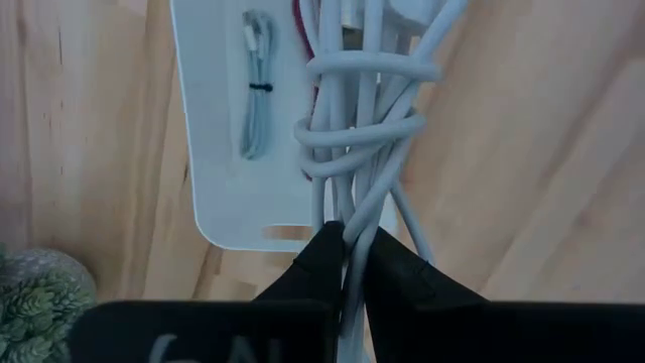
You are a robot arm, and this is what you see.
<question>What's the spatial distance between the surface at (162, 142) and the tray at pixel (227, 172)? In mm, please. A rough figure will do. Spell it out.</question>
<answer>Eighty-one millimetres</answer>
<question>What's the spatial distance between the surface at (382, 24) and the surface at (381, 262)? In mm, please. A rough figure will do. Spell it out.</question>
<answer>Sixty-one millimetres</answer>
<question>What's the spatial distance between the surface at (502, 161) and the surface at (461, 222)? In mm, please. A rough figure will do. Spell it out.</question>
<answer>Sixty-eight millimetres</answer>
<question>What's the spatial distance between the surface at (136, 295) and the surface at (240, 137)? In mm, please. A rough figure will do. Spell it out.</question>
<answer>Two hundred nineteen millimetres</answer>
<question>Is it the surface at (381, 262) or the surface at (136, 295) that's farther from the camera?</question>
<answer>The surface at (136, 295)</answer>
<question>Quick one: depth of the tray at pixel (227, 172)? In mm, please. A rough figure will do. Spell it out.</question>
<answer>Two hundred thirty-nine millimetres</answer>
<question>Which is nearest the camera out of the surface at (382, 24) and the surface at (502, 161)?</question>
<answer>The surface at (382, 24)</answer>
<question>Would you say the surface at (240, 137) or the surface at (461, 222) is farther from the camera?</question>
<answer>The surface at (461, 222)</answer>
